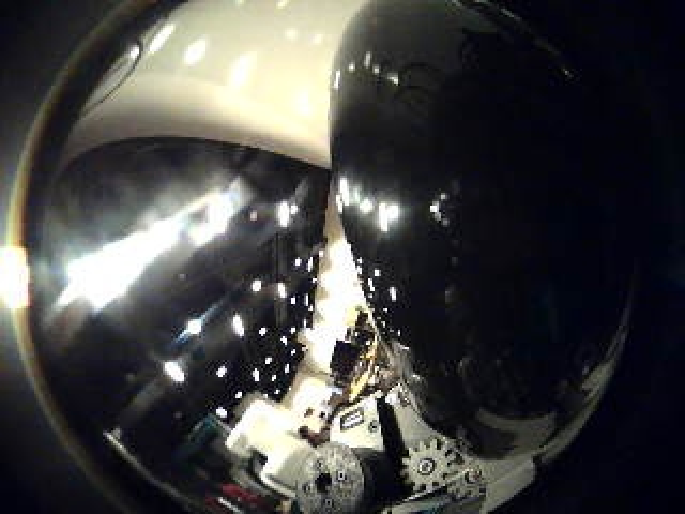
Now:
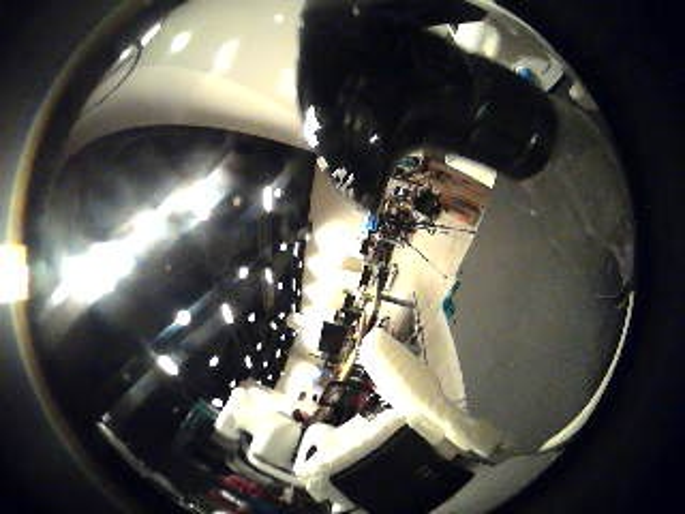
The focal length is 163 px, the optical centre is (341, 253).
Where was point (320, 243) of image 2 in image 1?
[334, 258]
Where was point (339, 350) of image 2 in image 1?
[351, 368]
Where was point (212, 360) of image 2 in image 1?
[220, 371]
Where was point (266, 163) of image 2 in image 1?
[283, 180]
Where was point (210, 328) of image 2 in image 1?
[220, 339]
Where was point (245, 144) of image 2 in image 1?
[261, 160]
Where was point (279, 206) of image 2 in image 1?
[295, 223]
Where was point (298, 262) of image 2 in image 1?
[311, 278]
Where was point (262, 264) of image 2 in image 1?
[275, 279]
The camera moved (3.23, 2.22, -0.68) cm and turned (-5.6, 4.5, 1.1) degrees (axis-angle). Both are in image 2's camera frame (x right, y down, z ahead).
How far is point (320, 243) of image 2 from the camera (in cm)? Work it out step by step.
In image 1: (334, 258)
Lens distortion: small
Corrected for the turn = (334, 258) rotated by (5.6, -4.5, -1.1) degrees = (321, 242)
Disparity in x = 321 - 320 = 1 px, too small to triangulate
Depth ~ 592.1 cm
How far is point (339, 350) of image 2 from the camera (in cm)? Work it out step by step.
In image 1: (351, 368)
Lens distortion: too large to triangulate
Depth ~ 209.0 cm
